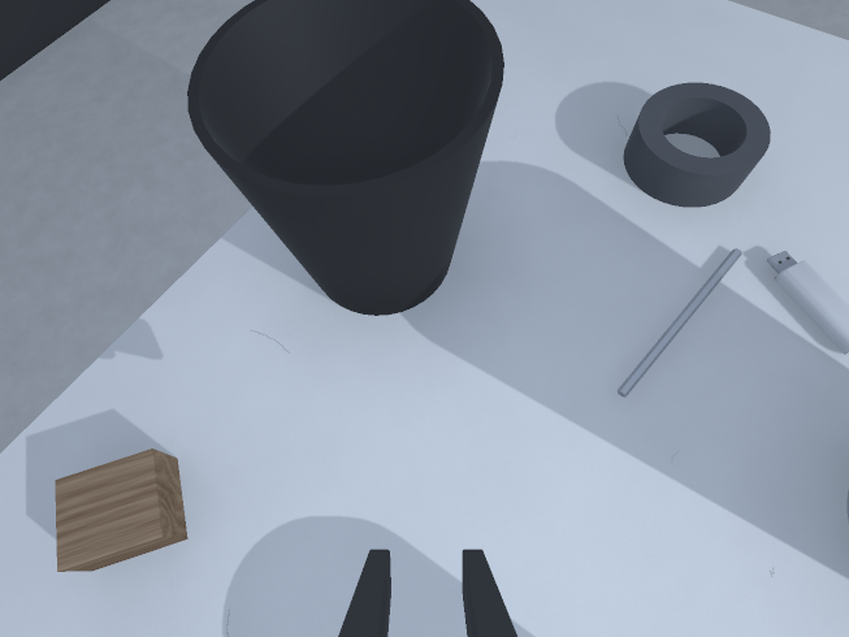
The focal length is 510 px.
The left/right gap between the gripper fingers and the cup at (354,122) measures 26 millimetres left.
The planar move that aligns the end effector with the driver bit is 93 millimetres right and 34 millimetres up.
Expressed in the hand's own frame, the displacement to the roll of tape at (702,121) is 118 millimetres right, 114 millimetres up and 146 millimetres forward.
The lateral offset of the point at (610,11) from the gripper fingertips is 95 millimetres right.
The off-center distance of the block from the gripper centerline is 96 millimetres left.
Straight-line range from the fingertips to the point at (416,169): 86 millimetres.
